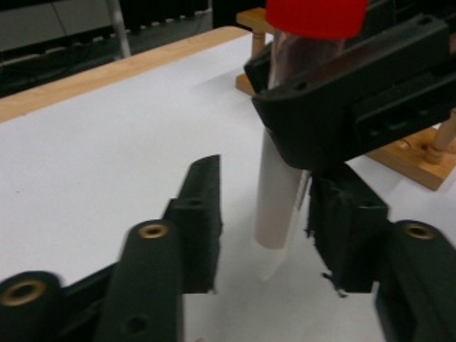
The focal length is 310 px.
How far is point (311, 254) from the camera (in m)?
0.212
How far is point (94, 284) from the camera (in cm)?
6.7
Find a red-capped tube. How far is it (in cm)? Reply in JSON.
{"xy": [321, 19], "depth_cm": 6.0}
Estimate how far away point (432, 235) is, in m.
0.066
